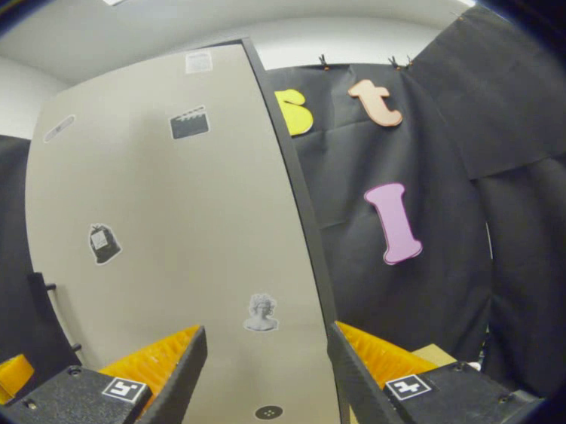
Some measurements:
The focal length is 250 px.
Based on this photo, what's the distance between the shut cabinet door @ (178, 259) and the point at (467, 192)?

85.0 centimetres

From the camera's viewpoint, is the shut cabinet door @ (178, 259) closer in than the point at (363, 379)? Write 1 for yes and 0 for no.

0

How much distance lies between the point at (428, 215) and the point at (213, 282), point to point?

64.8 centimetres

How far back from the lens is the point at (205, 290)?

21.9 centimetres

